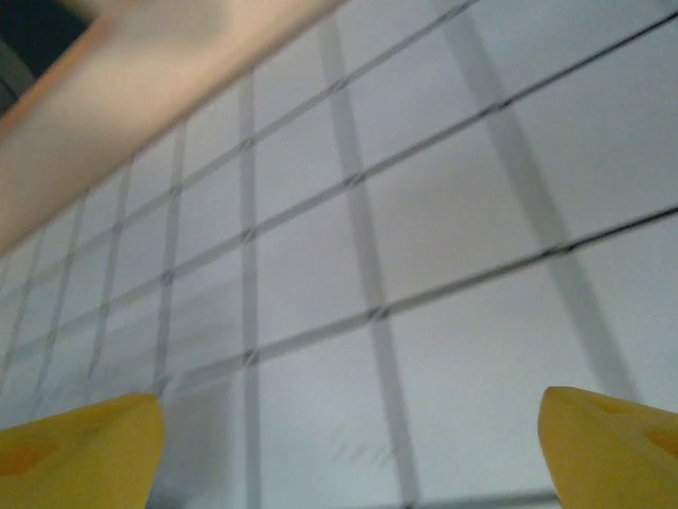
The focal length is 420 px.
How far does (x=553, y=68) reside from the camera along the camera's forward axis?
0.774ft

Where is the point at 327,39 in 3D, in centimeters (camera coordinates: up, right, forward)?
(19.5, -1.0, 37.0)

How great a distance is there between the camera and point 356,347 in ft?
0.79

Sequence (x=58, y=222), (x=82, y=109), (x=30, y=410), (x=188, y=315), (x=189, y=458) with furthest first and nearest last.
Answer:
(x=58, y=222) → (x=82, y=109) → (x=30, y=410) → (x=188, y=315) → (x=189, y=458)

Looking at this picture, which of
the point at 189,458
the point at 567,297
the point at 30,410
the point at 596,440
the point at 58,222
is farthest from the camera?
the point at 58,222

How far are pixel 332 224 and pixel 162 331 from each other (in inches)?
7.00

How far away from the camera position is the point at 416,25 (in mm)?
312

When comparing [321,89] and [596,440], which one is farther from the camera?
[321,89]

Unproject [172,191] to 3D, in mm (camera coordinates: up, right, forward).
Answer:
(69, -171, 427)

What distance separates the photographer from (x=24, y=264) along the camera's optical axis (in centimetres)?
59.0

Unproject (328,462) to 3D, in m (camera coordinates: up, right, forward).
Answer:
(-0.110, -0.005, 0.225)

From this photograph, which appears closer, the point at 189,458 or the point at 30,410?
the point at 189,458

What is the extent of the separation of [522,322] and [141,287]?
33.8 centimetres

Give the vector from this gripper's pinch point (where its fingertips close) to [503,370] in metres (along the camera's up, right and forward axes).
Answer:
(-0.017, 0.075, 0.101)

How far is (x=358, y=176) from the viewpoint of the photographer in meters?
0.29

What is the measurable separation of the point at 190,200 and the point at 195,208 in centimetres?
1.5

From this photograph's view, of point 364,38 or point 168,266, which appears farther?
point 168,266

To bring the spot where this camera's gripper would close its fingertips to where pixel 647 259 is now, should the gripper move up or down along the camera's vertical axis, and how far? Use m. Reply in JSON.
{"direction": "up", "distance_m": 0.034}

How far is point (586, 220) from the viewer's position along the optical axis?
197 millimetres

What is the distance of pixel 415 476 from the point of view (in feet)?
0.65

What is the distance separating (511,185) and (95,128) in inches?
19.49

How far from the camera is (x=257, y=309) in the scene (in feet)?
0.97

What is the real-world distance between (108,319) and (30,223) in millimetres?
349

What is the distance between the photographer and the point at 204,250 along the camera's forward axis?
14.10 inches

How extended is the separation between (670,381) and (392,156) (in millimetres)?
189

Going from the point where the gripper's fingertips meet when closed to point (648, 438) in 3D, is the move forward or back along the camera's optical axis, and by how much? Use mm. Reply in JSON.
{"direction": "back", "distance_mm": 27}

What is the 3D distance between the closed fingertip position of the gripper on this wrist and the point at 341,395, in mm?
149
